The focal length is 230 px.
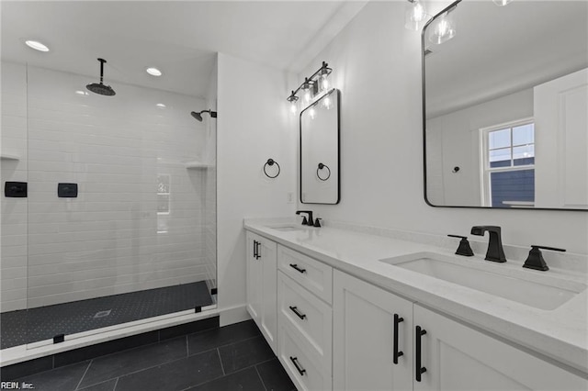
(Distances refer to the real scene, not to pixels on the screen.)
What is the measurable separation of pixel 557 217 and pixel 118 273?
3.45 m

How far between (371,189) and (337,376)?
1078 mm

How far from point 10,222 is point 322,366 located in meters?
3.03

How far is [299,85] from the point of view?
2471mm

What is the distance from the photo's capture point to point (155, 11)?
163cm

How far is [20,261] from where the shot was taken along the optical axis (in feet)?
7.07

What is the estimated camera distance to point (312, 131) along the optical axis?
7.09 feet

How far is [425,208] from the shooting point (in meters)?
1.24

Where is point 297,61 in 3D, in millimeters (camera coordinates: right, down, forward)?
(32, -1330, 2246)

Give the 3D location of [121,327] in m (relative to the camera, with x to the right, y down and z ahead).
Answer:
(-1.36, 1.04, 1.79)

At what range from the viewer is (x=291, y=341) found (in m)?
1.28

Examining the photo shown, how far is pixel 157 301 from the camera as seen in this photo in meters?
2.26

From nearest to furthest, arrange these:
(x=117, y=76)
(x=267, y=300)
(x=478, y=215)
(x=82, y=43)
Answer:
1. (x=478, y=215)
2. (x=267, y=300)
3. (x=82, y=43)
4. (x=117, y=76)

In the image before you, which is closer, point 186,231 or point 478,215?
point 478,215

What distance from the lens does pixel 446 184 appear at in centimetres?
113

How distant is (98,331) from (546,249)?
269cm

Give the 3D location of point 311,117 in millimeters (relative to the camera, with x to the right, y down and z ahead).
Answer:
(171, -750, 2170)

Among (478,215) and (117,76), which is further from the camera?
(117,76)

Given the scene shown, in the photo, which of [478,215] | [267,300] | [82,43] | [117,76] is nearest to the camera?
[478,215]

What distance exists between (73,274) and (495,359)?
3307 mm

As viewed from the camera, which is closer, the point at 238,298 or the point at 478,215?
the point at 478,215

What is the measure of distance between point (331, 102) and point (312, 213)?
3.29ft

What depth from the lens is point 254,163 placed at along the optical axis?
2.23 metres
